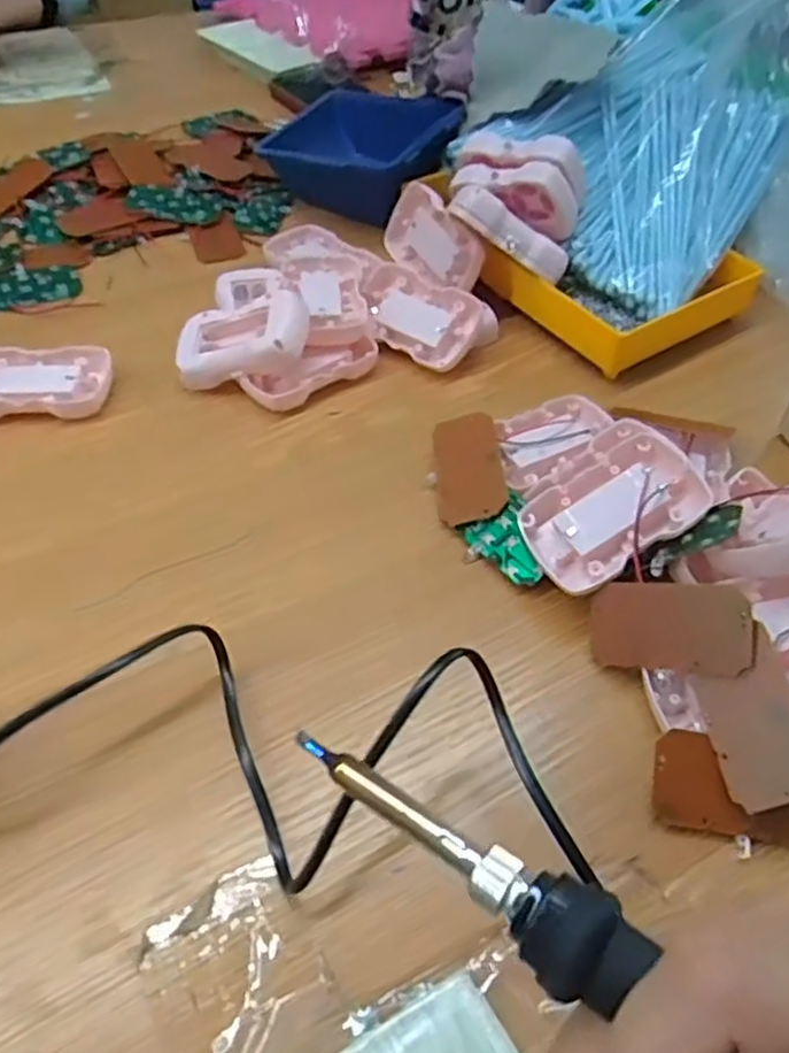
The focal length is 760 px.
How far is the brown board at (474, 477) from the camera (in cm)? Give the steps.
Endpoints: (470, 413), (470, 522)
True span ≈ 6.1 cm
Apparent span = 522 − 413 = 109 px
Depth = focal length × true span / apparent span = 760 × 6.1 / 109 = 42.5 cm
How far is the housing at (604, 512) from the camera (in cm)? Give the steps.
Endpoints: (537, 562), (683, 453)
True span ≈ 9.1 cm
Apparent span = √((683 − 537)² + (562 − 453)²) = 182 px
Depth = focal length × true span / apparent span = 760 × 9.1 / 182 = 38.0 cm
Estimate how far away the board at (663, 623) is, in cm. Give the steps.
Endpoints: (589, 626), (757, 632)
True span ≈ 7.5 cm
Apparent span = √((757 − 589)² + (632 − 626)²) = 168 px
Depth = focal length × true span / apparent span = 760 × 7.5 / 168 = 33.9 cm
